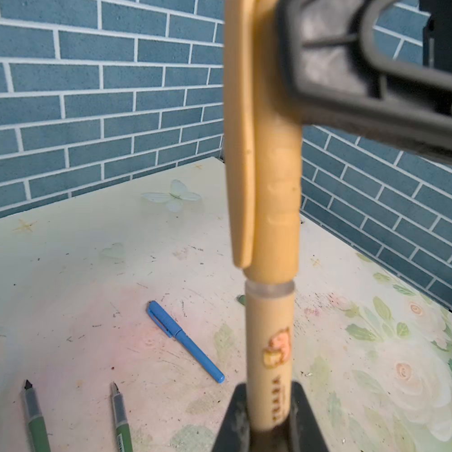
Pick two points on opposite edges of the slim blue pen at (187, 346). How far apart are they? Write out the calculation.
Actual size ≈ 13.3 cm
Edge pixels: (148, 305), (222, 381)
Size in the image = √((222 − 148)² + (381 − 305)²) = 106 px
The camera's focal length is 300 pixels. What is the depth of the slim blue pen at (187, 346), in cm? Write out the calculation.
Depth = focal length × actual size / size in the image = 300 × 13.3 / 106 = 37.6 cm
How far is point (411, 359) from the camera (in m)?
0.47
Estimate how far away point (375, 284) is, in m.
0.58
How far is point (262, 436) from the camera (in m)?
0.08
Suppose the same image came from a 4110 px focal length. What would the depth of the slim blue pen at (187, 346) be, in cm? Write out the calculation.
Depth = focal length × actual size / size in the image = 4110 × 13.3 / 106 = 515.7 cm
